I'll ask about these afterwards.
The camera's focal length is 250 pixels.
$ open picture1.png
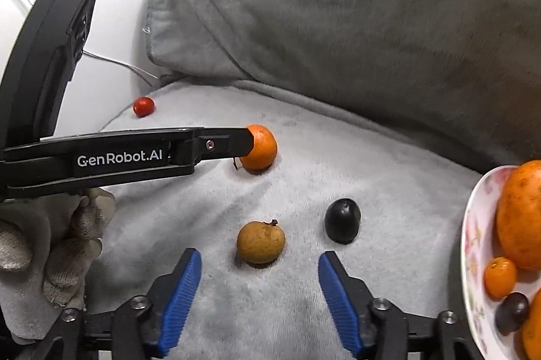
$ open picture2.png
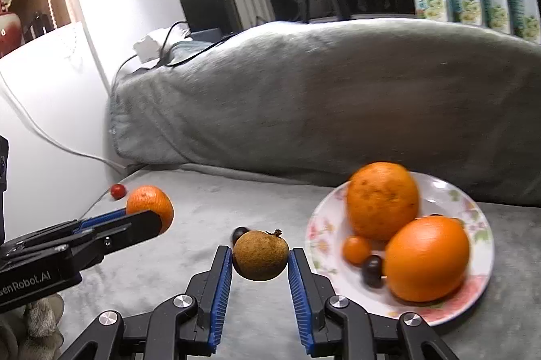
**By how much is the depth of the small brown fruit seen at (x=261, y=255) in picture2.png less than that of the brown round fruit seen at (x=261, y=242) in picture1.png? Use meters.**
0.03 m.

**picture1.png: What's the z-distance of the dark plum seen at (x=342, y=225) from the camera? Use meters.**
About 0.14 m.

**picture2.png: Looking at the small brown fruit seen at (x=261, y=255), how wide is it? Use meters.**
About 0.03 m.

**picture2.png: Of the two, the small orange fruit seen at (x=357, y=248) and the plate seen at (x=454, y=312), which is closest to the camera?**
The plate.

